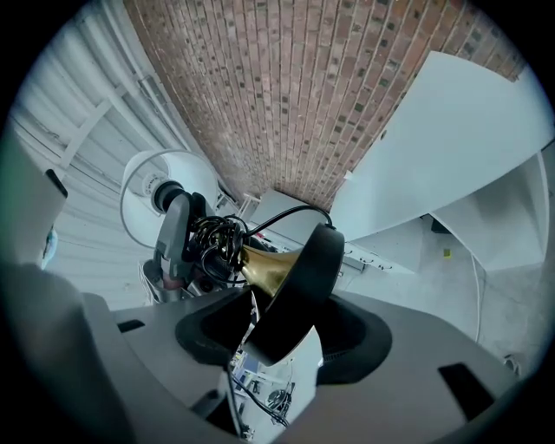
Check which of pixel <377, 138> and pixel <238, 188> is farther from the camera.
Pixel <238, 188>.
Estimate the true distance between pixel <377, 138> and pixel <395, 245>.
0.696 m.
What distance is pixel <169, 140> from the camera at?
1.034 m.
